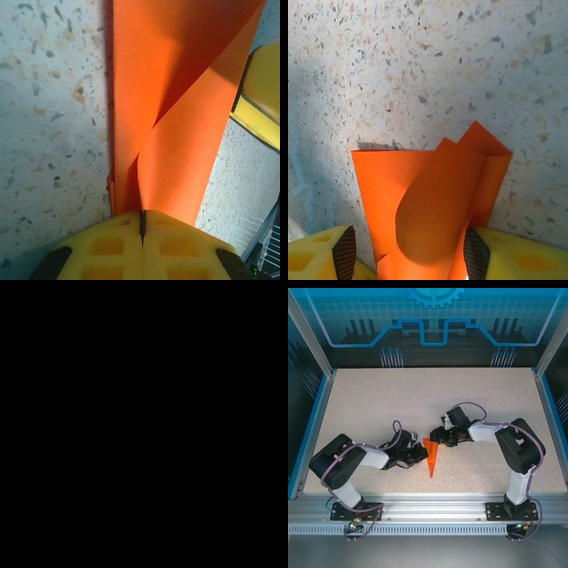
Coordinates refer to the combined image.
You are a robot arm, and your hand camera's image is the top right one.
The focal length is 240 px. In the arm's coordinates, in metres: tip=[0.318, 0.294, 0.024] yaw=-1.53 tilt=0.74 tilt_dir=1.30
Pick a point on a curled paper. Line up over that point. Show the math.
Curled paper: pixel (418, 195)
Going straight down, the gripper lands at: (424, 228)
Error right in the picture: about -0.004 m
Error up in the picture: about 0.013 m
Picture right, in the arm's axes = (cos(yaw), sin(yaw)) = (cos(-1.53), sin(-1.53)) = (0.041, -0.999)
Picture up, in the arm's axes = (-sin(yaw), cos(yaw)) = (0.999, 0.041)
Move = error right * picture right + error up * picture up = -0.004 * (0.041, -0.999) + 0.013 * (0.999, 0.041) = (0.013, 0.005) m
New position = tip + move = (0.318, 0.294) + (0.013, 0.005) = (0.331, 0.299) m
Length of the move = sqrt(0.013^2 + 0.005^2) = 0.014 m
Lined up before the move (within 0.02 m)? 0.014 < 0.02, so yes
